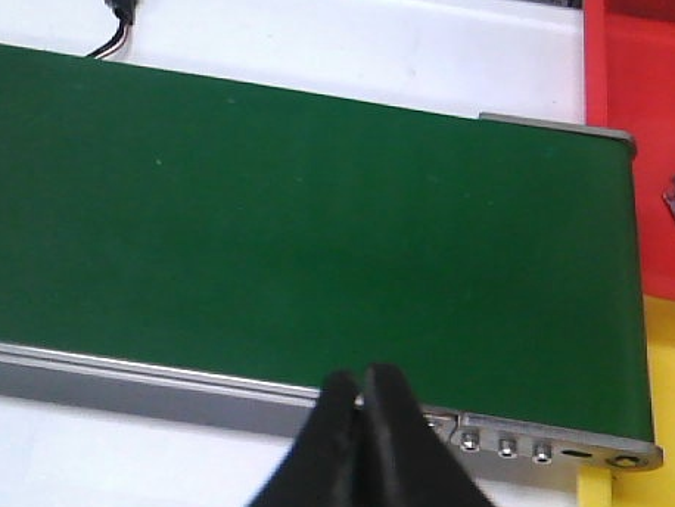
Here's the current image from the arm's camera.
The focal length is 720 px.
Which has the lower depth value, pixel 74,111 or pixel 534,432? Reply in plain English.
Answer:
Going with pixel 534,432.
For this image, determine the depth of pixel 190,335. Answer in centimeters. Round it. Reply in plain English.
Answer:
Close to 29cm.
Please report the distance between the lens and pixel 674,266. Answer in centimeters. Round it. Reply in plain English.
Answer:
Its depth is about 40cm.
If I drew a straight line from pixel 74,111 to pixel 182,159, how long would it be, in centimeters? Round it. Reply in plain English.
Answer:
Close to 6cm.
